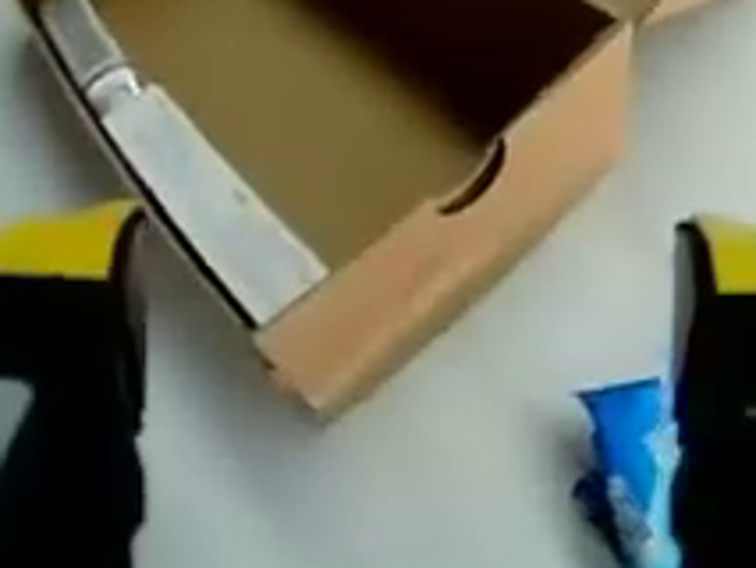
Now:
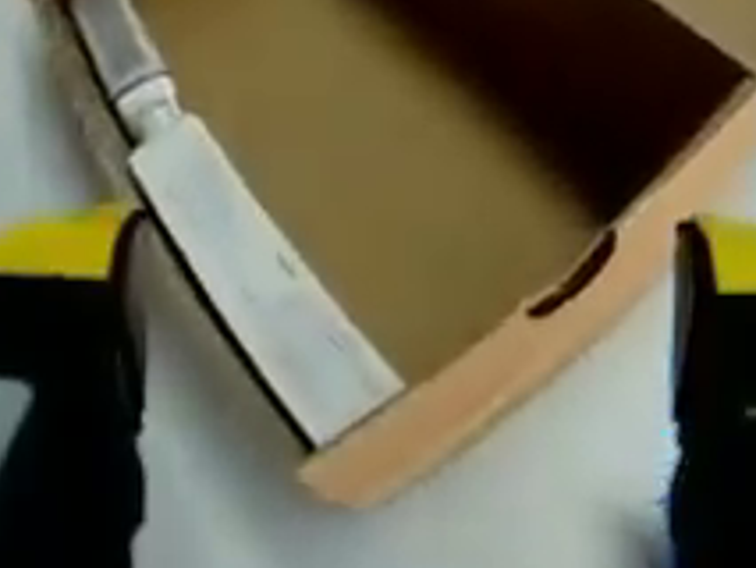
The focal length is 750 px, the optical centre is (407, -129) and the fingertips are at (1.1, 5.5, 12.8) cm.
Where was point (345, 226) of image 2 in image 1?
[289, 164]
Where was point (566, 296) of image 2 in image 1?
[470, 199]
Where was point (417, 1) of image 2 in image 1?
out of view
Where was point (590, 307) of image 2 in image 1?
[504, 219]
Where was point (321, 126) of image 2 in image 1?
[261, 98]
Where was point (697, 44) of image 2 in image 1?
[574, 3]
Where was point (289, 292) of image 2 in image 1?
[240, 216]
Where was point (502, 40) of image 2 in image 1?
[414, 17]
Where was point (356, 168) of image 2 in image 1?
[292, 130]
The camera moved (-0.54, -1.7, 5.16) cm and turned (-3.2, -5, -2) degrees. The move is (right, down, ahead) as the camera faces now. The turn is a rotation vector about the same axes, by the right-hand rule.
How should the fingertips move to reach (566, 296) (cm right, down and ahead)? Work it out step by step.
Match in image 1: (470, 199)
Lens distortion: too large to triangulate
Depth by eye ≈ 15.4 cm
Right of the camera ≈ 3.7 cm
Down from the camera ≈ 10.0 cm
Offset = (right, down, depth) - fingertips = (3.7, 10.0, 15.4) - (1.1, 5.5, 12.8) = (2.6, 4.5, 2.6) cm
Between the fingers? no
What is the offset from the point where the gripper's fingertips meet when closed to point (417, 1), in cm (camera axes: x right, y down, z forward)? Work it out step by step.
Match in image 1: out of view, so can't triangulate
Depth by eye ≈ 33.6 cm
Right of the camera = (x - centre x) * depth / focal length = (417 - 407) * 33.6 / 750 = 0.4 cm
Down from the camera = (y - centre y) * depth / focal length = (1 - (-129)) * 33.6 / 750 = 5.8 cm
Offset = (right, down, depth) - fingertips = (0.4, 5.8, 33.6) - (1.1, 5.5, 12.8) = (-0.7, 0.3, 20.8) cm
Between the fingers? no
